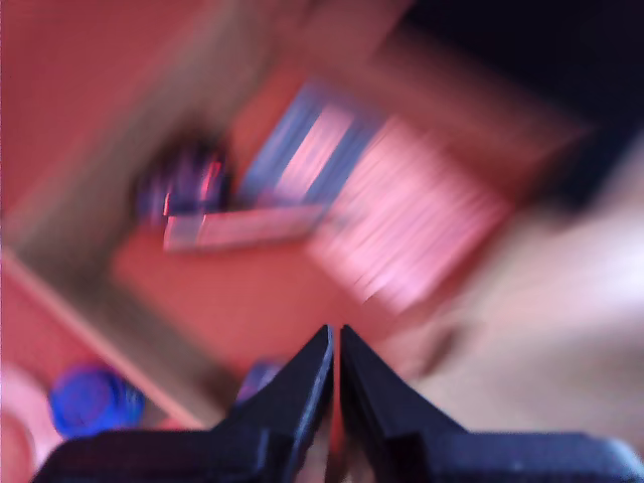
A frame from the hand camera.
Point (309, 305) has a depth from the camera of 0.288 meters.
Comparing how far point (342, 152) and point (449, 409) are from the camera, the farther is point (342, 152).
The distance between the lens and point (51, 102) is 0.358 meters.
The nearer to the camera, of point (232, 29) and point (262, 415), is point (262, 415).
The camera sees point (568, 123) at a depth of 0.310 meters.
In the real scene, point (568, 123) and point (309, 305) are separated by 0.212 meters, point to point.
The 3D distance between point (232, 29) and point (449, 409) comes to 0.266 meters.
